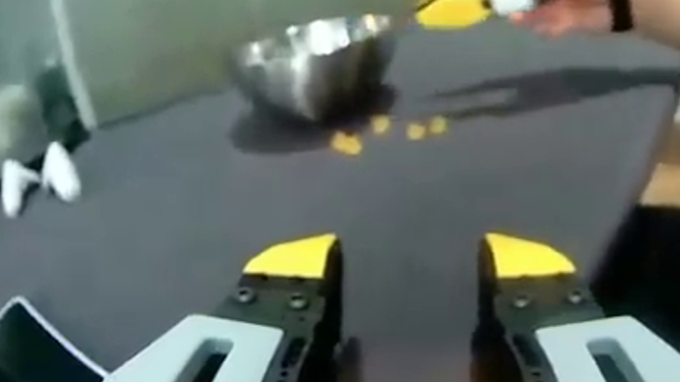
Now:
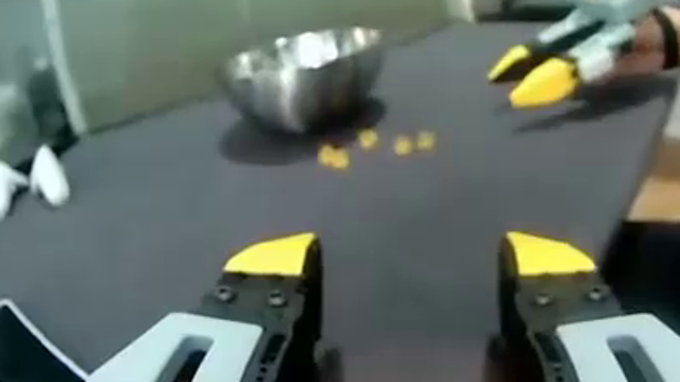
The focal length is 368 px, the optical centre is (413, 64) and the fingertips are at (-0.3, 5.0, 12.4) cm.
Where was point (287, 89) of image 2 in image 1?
[299, 76]
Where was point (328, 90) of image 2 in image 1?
[340, 77]
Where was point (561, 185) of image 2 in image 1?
[571, 170]
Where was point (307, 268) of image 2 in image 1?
[329, 270]
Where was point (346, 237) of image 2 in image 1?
[361, 225]
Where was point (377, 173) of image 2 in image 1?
[390, 159]
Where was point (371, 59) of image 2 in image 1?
[383, 45]
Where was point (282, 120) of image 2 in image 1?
[294, 108]
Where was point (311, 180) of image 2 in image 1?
[324, 168]
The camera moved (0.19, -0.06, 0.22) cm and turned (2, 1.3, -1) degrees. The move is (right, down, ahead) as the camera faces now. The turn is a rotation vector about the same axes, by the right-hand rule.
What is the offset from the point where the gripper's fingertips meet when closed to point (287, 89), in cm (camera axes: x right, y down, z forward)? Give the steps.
Same point in image 1: (299, 76)
Lens distortion: small
Without the rotation = (299, 76) rotated by (-2, -1.3, 1) degrees = (289, 87)
Parallax in x = 289 - 287 = 2 px, too small to triangulate
Estimated depth: about 32.0 cm
Right of the camera: about -11.5 cm
Down from the camera: about 2.2 cm
Offset = (right, down, depth) - fingertips = (-11.5, 2.2, 32.0) - (-0.3, 5.0, 12.4) = (-11.2, -2.8, 19.6) cm
Between the fingers? no
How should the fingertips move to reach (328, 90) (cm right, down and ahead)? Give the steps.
Same point in image 1: (340, 77)
Lens distortion: small
Without the rotation = (340, 77) rotated by (-2, -1.3, 1) degrees = (331, 89)
Parallax in x = 331 - 328 = 3 px, too small to triangulate
Estimated depth: about 34.0 cm
Right of the camera: about -8.0 cm
Down from the camera: about 2.5 cm
Offset = (right, down, depth) - fingertips = (-8.0, 2.5, 34.0) - (-0.3, 5.0, 12.4) = (-7.7, -2.5, 21.6) cm
Between the fingers? no
